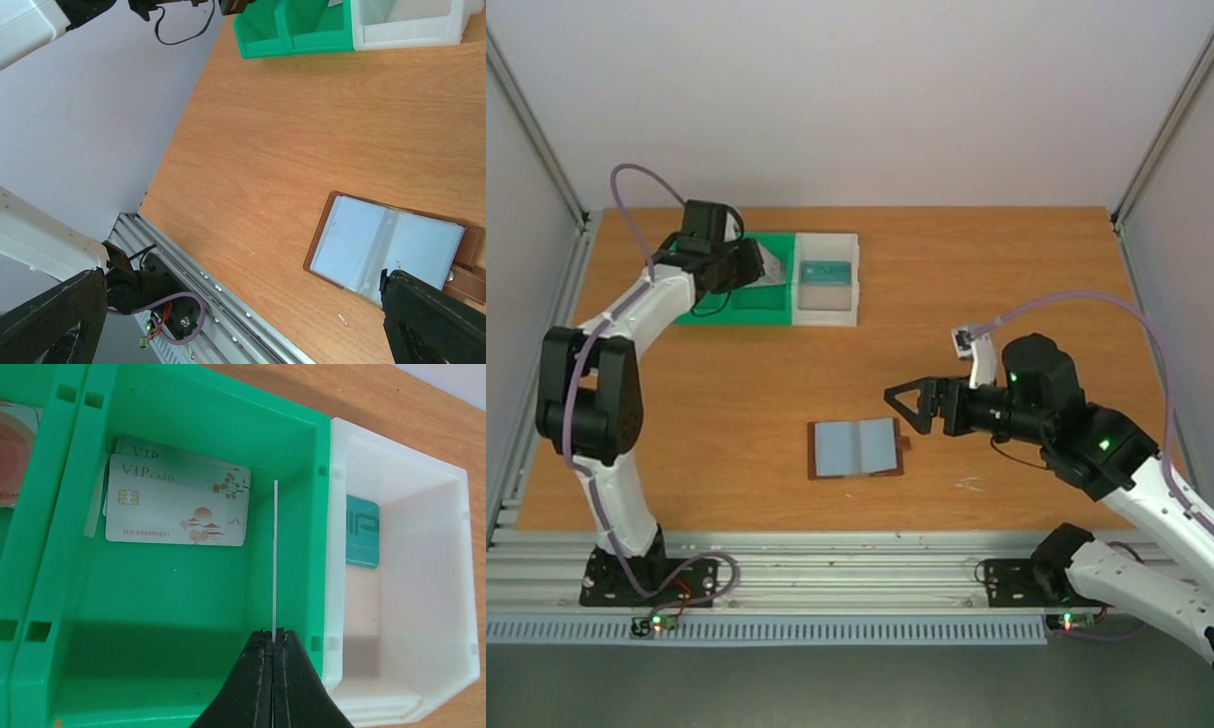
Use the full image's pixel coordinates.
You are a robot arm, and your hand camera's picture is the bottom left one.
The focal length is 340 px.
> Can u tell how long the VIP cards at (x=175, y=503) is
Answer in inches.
3.6
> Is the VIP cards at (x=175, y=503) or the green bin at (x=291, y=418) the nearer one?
green bin
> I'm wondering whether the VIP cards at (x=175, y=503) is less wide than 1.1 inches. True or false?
False.
